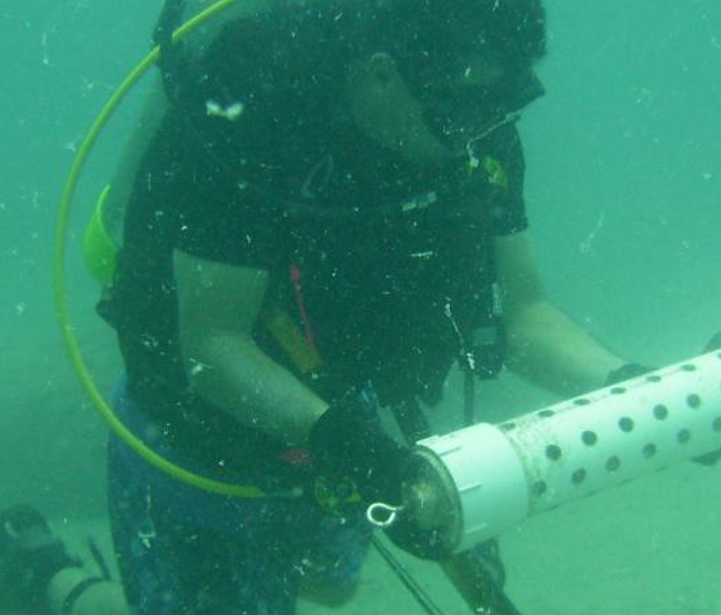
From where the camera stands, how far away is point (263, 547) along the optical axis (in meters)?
3.13

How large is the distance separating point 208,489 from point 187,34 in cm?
144

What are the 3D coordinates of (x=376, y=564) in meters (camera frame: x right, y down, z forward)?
(0.12, 1.95, 6.07)

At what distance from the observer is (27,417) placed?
794cm

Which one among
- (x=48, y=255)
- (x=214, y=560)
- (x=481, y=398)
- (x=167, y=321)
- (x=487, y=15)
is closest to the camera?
(x=487, y=15)

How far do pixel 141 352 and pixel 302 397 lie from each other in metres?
0.84

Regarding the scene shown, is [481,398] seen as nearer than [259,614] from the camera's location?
No

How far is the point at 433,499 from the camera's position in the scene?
5.26 feet

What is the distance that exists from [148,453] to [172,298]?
19.3 inches

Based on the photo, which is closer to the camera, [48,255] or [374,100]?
[374,100]

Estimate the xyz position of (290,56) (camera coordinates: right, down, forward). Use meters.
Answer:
(-0.18, -0.67, 2.21)

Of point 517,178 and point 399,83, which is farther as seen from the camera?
point 517,178

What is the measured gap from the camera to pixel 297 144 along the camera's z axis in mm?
2210

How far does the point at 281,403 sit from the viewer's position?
2.15 metres

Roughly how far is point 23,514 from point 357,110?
3.07 meters

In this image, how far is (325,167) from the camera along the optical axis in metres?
2.25

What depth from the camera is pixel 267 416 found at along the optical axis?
7.17 ft

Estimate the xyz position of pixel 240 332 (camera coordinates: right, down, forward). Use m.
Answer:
(-0.33, 0.07, 2.27)

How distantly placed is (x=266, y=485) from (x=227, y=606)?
892 millimetres

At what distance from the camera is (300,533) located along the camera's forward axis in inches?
126

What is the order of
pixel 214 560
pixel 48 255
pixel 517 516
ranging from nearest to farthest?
pixel 517 516 → pixel 214 560 → pixel 48 255

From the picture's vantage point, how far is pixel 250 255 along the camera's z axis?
7.18 ft

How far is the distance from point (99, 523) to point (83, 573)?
11.7 ft
